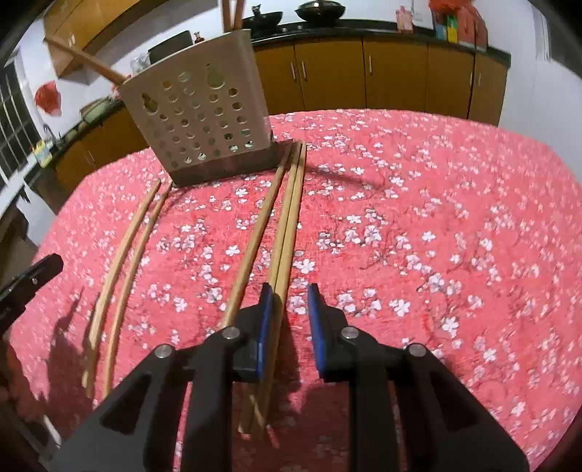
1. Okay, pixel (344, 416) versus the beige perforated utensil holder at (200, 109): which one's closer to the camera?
pixel (344, 416)
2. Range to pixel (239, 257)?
159 mm
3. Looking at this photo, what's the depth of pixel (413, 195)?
169 mm
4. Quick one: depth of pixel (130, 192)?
267 mm
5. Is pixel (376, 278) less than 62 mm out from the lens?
no
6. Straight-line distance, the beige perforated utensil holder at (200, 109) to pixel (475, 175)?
286 mm
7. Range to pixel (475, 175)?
173 mm
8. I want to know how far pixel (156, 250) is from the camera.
180 mm
